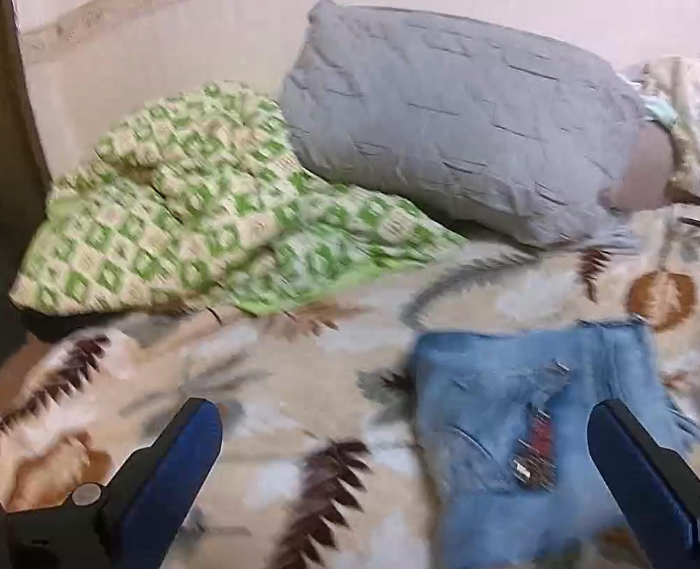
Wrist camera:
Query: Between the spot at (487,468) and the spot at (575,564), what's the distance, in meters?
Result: 0.105
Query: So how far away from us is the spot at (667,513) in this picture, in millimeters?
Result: 58
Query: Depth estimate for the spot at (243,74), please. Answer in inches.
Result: 35.1
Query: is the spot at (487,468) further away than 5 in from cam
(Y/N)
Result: Y.
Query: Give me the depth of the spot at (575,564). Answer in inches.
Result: 9.2
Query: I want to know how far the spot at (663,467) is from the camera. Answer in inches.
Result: 2.6
